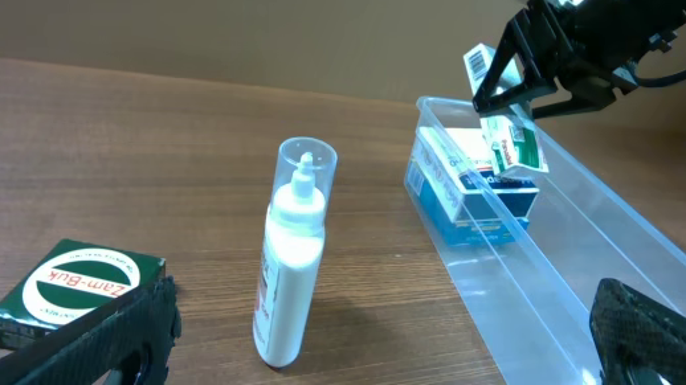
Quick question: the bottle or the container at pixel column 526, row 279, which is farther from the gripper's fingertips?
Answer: The container.
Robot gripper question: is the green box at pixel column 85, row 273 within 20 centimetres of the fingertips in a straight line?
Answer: Nope.
